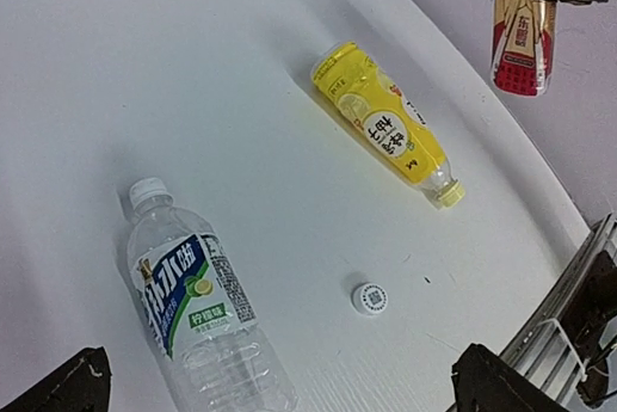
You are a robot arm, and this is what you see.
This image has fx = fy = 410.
Question: Give me the width of the slim yellow bottle at pixel (364, 94), please.
Answer: About 6.0 cm

Question: Guess the length of the slim yellow bottle at pixel (364, 94).
Answer: About 21.4 cm

Question: How far off is the small cap at pixel (370, 297) from whoever took this picture?
Answer: About 34.1 cm

